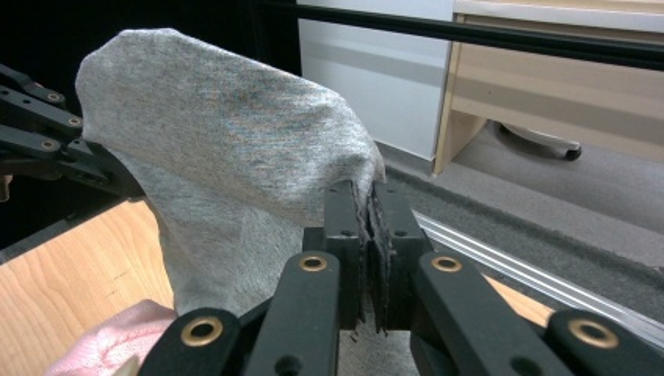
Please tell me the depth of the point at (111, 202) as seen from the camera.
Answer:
about 58.9 inches
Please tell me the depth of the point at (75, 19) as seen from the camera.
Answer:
about 41.5 inches
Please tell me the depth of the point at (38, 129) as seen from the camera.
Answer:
about 7.2 inches
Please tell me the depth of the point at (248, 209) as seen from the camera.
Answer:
about 6.5 inches
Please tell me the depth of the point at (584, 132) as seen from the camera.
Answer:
about 42.4 inches
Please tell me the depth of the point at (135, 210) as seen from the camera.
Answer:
about 21.0 inches
